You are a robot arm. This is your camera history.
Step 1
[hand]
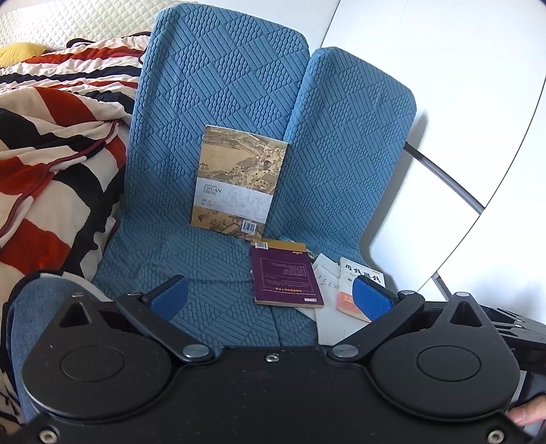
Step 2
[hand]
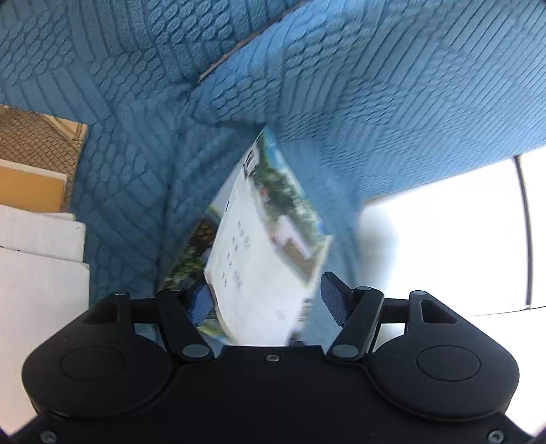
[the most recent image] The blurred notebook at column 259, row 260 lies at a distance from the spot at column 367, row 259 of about 0.370 metres.
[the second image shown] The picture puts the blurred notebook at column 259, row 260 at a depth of 0.232 metres.
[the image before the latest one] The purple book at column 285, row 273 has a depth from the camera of 0.591 metres.
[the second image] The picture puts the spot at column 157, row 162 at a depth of 0.167 metres.
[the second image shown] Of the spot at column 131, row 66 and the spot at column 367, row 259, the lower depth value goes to the spot at column 131, row 66.
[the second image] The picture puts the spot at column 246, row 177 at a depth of 0.235 metres.
